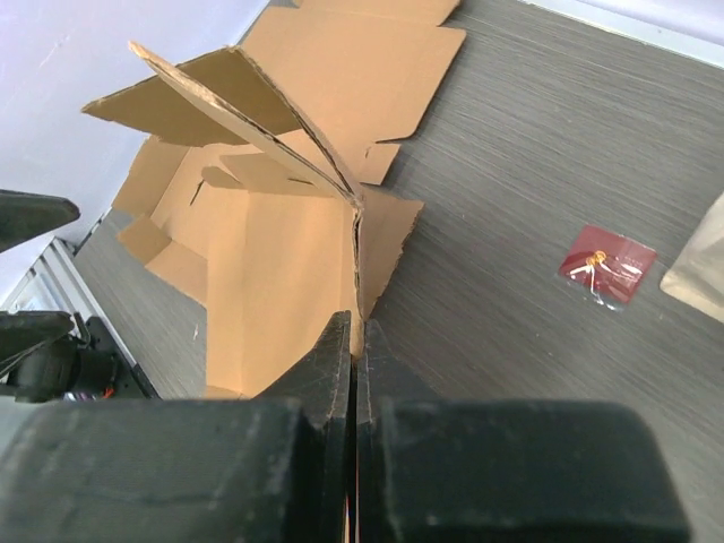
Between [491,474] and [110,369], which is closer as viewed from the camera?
[491,474]

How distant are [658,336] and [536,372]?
11.2 cm

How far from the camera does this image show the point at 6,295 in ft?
2.623

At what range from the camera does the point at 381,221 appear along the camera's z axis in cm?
54.1

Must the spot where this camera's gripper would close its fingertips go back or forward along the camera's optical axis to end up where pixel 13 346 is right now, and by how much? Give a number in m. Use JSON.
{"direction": "forward", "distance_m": 0.077}

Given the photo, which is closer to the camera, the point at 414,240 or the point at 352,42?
the point at 414,240

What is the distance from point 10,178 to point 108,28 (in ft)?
0.919

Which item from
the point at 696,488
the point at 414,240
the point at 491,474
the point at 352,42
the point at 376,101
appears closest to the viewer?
the point at 491,474

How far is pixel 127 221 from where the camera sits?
736 millimetres

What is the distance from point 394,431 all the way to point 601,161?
19.94 inches

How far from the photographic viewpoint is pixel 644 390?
0.393 metres

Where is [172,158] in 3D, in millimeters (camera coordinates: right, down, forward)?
(-307, -180, 707)

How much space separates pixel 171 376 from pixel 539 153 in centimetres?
55.1

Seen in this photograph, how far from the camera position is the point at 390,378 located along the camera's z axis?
0.296ft

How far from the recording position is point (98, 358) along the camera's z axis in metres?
0.620

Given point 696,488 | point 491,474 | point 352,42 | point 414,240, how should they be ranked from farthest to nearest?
point 352,42 → point 414,240 → point 696,488 → point 491,474

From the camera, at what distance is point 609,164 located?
456mm

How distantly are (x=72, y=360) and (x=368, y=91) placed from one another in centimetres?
52.9

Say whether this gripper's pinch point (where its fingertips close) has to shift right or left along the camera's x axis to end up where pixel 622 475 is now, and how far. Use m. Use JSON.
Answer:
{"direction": "right", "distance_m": 0.021}

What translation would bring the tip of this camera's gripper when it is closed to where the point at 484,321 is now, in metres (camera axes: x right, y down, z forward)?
(0.130, 0.035, 0.315)

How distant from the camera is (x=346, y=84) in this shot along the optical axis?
2.033ft

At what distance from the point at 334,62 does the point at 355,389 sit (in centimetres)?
64.2

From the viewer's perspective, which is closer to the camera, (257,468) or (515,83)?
(257,468)

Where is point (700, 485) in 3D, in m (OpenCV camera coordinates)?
(0.277, 0.177, 0.361)

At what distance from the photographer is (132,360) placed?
64.7cm

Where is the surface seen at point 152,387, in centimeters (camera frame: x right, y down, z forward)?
(-29.8, 16.4, 61.9)

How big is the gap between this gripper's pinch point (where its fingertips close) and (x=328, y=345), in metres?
0.039
